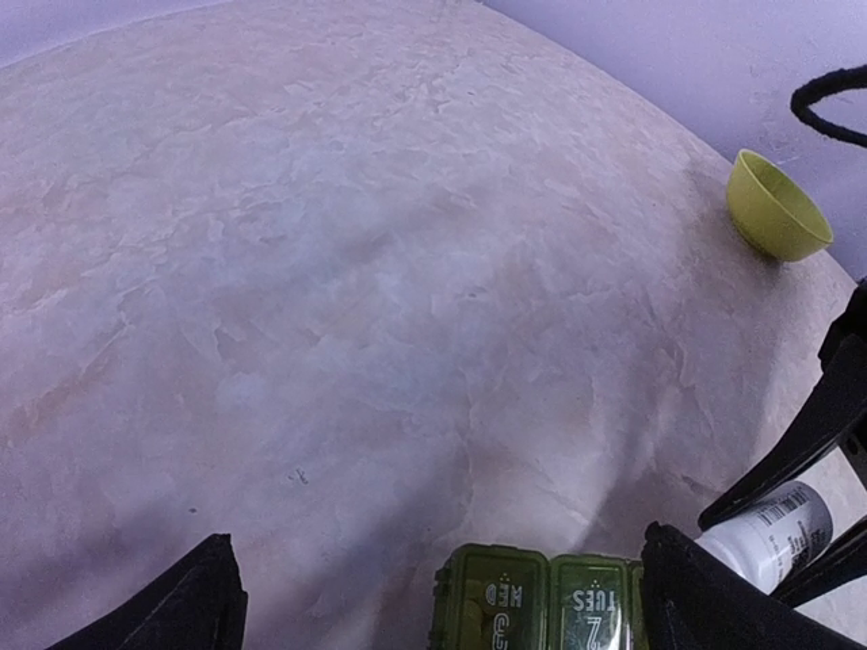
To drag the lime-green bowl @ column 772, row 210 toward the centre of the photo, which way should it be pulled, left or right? Left.
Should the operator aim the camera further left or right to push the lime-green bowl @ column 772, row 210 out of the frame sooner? Left.
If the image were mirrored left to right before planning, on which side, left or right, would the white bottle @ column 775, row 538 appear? Left.
